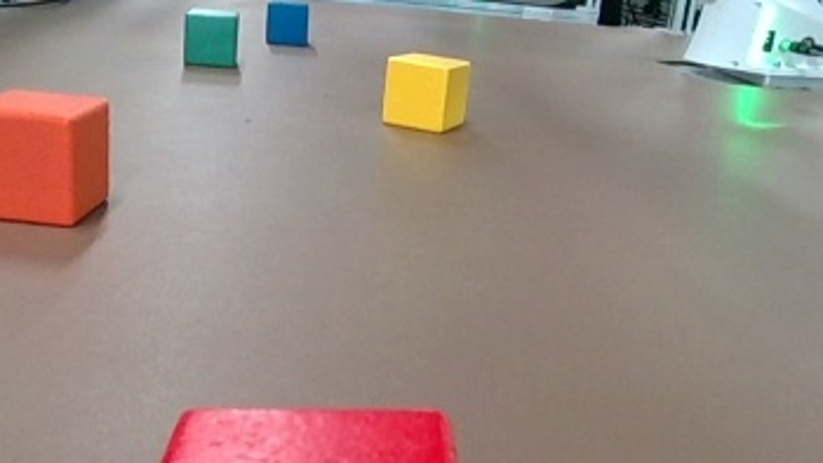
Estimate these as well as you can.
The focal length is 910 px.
1. If the blue cube at pixel (285, 15) is tapped gently on its left side as the camera sees it, so it shifts a bit, are the yellow cube at pixel (426, 85) and the blue cube at pixel (285, 15) closer together or further apart afterwards?
1. further apart
2. closer together
2
2. If the yellow cube at pixel (426, 85) slid into the blue cube at pixel (285, 15), which way would the blue cube at pixel (285, 15) get knocked from the camera's view, left or right?
1. right
2. left
2
